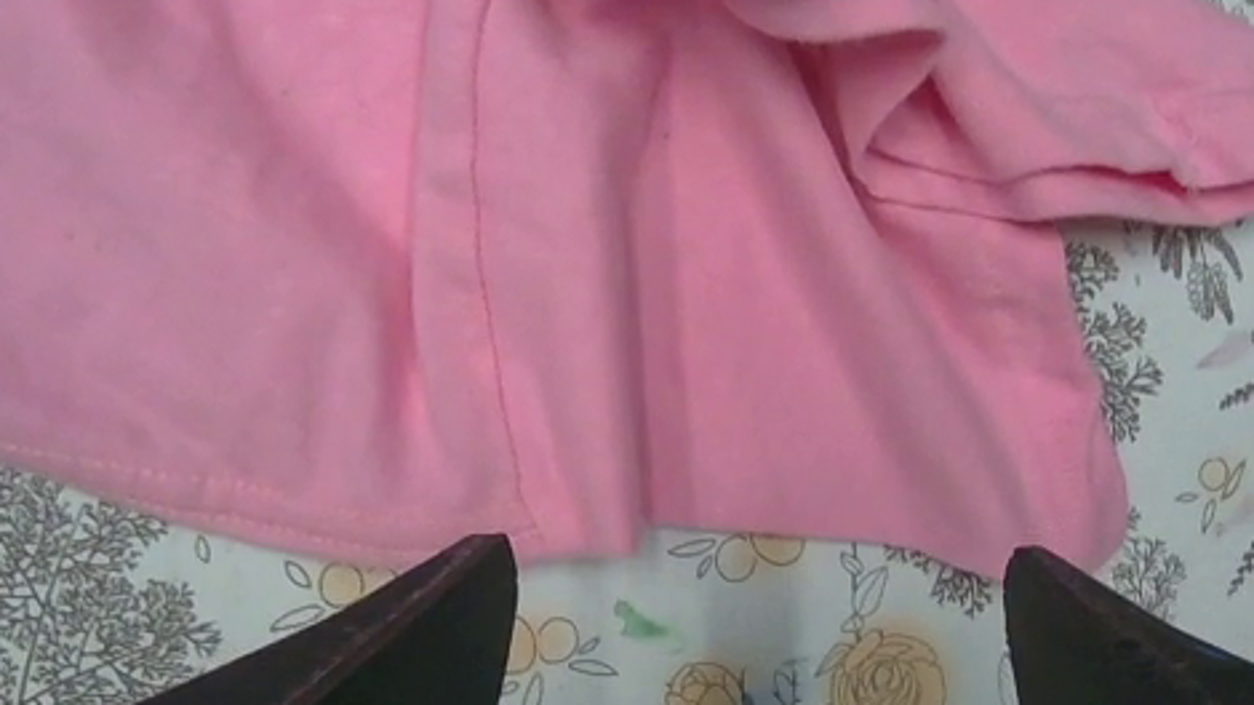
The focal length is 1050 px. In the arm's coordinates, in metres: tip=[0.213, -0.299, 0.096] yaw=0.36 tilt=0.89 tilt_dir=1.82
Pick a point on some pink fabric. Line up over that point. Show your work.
Pink fabric: pixel (564, 169)
Going straight down, the gripper lands at: (717, 526)
Offset right in the image: about -0.031 m
Offset up in the image: about 0.068 m
Image right, in the arm's axes = (cos(yaw), sin(yaw)) = (cos(0.36), sin(0.36)) = (0.936, 0.352)
Image up, in the arm's axes = (-sin(yaw), cos(yaw)) = (-0.352, 0.936)
Move = offset right * image right + offset up * image up = -0.031 * (0.936, 0.352) + 0.068 * (-0.352, 0.936) = (-0.053, 0.053) m
Target = tip + move = (0.213, -0.299) + (-0.053, 0.053) = (0.160, -0.246) m
Distance to move = sqrt((-0.053)^2 + 0.053^2) = 0.075 m
Already lined up (within 0.02 m)? 0.075 >= 0.02, so no
